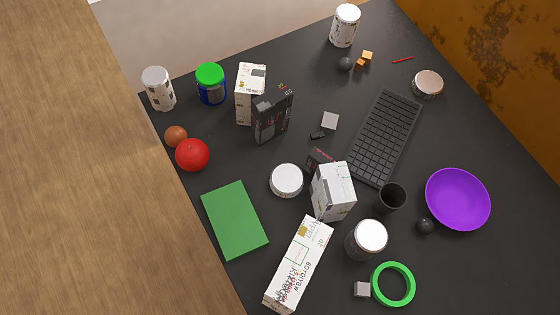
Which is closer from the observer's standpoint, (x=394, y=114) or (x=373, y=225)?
(x=373, y=225)

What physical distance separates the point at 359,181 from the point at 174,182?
92.8 cm

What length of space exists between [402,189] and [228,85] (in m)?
0.548

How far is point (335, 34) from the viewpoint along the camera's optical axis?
3.710ft

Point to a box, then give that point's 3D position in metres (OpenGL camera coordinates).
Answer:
(332, 192), at (0.110, -0.073, -0.813)

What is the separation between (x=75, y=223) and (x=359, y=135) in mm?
1199

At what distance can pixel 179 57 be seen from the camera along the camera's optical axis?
4.323 ft

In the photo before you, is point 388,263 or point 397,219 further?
point 397,219

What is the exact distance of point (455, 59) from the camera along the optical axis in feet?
3.775

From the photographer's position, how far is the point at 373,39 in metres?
1.196

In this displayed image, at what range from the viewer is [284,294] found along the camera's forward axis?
0.658 metres

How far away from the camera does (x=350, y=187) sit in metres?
0.820

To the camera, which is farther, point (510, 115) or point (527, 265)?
point (510, 115)

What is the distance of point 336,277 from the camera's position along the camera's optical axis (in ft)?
2.917

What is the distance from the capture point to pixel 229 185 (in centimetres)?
94.2

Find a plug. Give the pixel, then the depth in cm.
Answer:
(317, 135), 102.7 cm

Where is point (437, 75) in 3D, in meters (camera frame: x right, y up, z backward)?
(0.454, 0.235, -1.109)

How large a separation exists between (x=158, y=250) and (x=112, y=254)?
0.177 m

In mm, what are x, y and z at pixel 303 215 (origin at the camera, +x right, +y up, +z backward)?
(58, -142, -946)

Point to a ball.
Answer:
[345,64]
